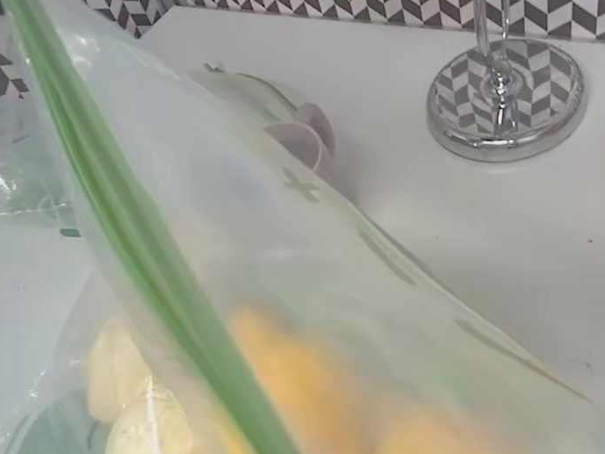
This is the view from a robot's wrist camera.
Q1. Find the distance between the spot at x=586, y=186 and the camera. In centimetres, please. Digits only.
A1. 46

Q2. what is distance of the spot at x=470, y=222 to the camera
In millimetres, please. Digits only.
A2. 475

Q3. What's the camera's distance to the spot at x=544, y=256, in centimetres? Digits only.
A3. 44

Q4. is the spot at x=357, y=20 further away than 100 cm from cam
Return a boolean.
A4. false

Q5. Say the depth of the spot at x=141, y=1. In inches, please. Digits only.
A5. 34

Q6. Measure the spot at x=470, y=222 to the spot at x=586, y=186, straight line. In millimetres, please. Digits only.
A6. 93

